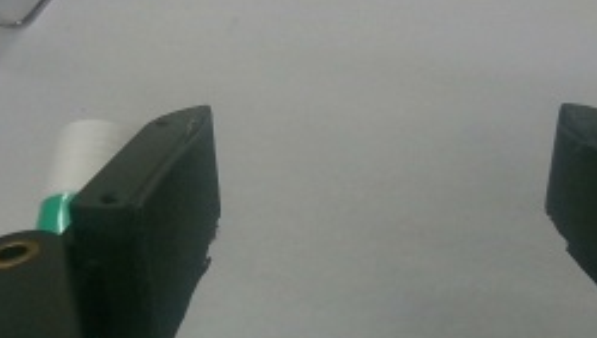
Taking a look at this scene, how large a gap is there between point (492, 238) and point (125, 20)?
0.17 metres

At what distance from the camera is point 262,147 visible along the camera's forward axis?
179 millimetres

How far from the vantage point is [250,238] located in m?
0.16

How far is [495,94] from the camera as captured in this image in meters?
0.17

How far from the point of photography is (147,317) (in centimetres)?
7.6

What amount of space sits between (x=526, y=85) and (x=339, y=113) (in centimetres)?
6.4

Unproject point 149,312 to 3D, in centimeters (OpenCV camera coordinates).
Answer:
(-2.0, 2.0, 7.6)

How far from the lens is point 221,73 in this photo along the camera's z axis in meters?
0.20

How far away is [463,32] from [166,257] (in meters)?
0.15

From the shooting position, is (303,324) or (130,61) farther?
(130,61)

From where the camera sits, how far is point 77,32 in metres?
0.23

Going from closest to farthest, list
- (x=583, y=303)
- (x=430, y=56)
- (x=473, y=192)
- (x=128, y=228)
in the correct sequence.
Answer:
(x=128, y=228) → (x=583, y=303) → (x=473, y=192) → (x=430, y=56)

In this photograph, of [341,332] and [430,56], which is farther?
[430,56]

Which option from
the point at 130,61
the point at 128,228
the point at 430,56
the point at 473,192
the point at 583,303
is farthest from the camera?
the point at 130,61

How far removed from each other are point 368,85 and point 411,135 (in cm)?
2.6

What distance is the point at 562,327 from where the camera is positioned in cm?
13.2

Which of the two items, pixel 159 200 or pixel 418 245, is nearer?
pixel 159 200

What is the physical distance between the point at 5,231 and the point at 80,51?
0.08 meters

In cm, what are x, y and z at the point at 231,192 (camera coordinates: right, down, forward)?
(-2.1, 0.8, 17.2)

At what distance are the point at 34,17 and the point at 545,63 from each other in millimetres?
214

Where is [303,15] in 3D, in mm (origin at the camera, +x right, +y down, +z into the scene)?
(2, -61, 207)

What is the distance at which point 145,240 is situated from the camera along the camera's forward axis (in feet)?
0.24

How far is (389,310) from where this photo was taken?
14.3cm
